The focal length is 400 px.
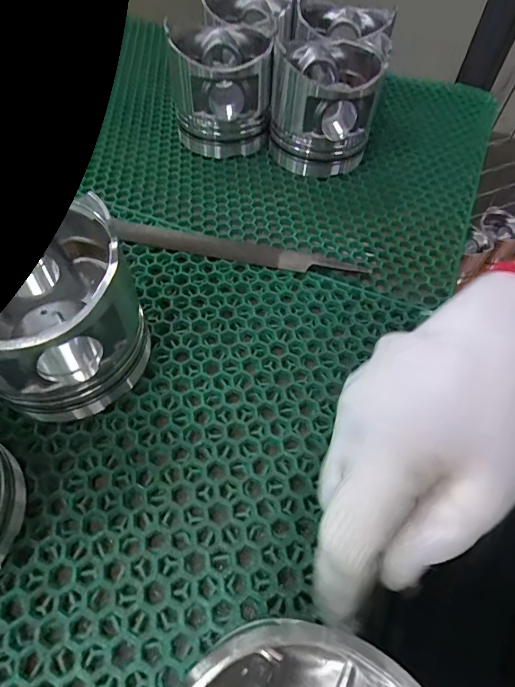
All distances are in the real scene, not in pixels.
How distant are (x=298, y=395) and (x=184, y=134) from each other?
273mm

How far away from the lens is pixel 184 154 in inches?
14.54

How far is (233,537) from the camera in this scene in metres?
0.194

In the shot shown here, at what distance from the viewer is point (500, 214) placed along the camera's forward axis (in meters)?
0.850

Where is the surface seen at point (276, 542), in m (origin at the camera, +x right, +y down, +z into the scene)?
(0.009, 0.096, 0.191)

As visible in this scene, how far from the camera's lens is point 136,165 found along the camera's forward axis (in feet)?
1.176

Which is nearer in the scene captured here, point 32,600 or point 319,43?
point 32,600

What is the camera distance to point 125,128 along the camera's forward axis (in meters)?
0.389

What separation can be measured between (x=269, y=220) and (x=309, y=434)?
7.24 inches

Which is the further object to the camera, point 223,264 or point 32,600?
point 223,264

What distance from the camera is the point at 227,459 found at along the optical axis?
215 millimetres

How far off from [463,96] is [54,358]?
20.55 inches

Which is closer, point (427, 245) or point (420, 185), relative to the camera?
point (427, 245)

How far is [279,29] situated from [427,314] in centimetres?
30.4

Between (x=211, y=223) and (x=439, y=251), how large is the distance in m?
0.183

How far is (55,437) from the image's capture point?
0.707 ft

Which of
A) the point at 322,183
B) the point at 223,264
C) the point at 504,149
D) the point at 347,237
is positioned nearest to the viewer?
the point at 223,264

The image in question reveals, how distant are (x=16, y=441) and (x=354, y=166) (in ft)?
1.135

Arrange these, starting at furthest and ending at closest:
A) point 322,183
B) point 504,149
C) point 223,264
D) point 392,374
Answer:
point 504,149 > point 322,183 > point 223,264 > point 392,374

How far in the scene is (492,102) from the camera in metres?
0.469

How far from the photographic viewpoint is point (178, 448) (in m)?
0.217

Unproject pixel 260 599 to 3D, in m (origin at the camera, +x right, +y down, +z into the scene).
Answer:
(0.002, 0.115, 0.179)

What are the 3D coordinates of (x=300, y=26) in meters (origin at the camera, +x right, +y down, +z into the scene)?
(0.038, -0.281, 0.353)
